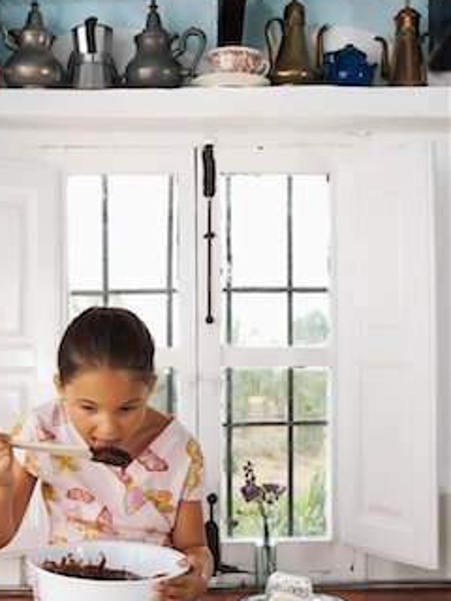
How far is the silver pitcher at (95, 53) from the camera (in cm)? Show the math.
Edges: (92, 17), (92, 89)
Real size ≈ 20.5 cm
Size in pixels = 89 − 17 = 72 px
Focal length ≈ 1000 px
Distance from the camera = focal length × real size ÷ size in pixels = 1000 × 20.5 ÷ 72 = 284.7 cm
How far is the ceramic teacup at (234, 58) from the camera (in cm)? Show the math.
Edges: (207, 58), (267, 61)
Real size ≈ 17.0 cm
Size in pixels = √((267 − 207)² + (61 − 58)²) = 60 px
Distance from the camera = focal length × real size ÷ size in pixels = 1000 × 17.0 ÷ 60 = 283.3 cm
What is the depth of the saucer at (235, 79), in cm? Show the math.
Edges: (192, 80), (269, 80)
Real size ≈ 21.6 cm
Size in pixels = 269 − 192 = 77 px
Distance from the camera = focal length × real size ÷ size in pixels = 1000 × 21.6 ÷ 77 = 280.5 cm
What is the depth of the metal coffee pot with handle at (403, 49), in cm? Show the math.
Edges: (407, 0), (405, 87)
Real size ≈ 25.1 cm
Size in pixels = √((407 − 405)² + (87 − 0)²) = 87 px
Distance from the camera = focal length × real size ÷ size in pixels = 1000 × 25.1 ÷ 87 = 288.5 cm
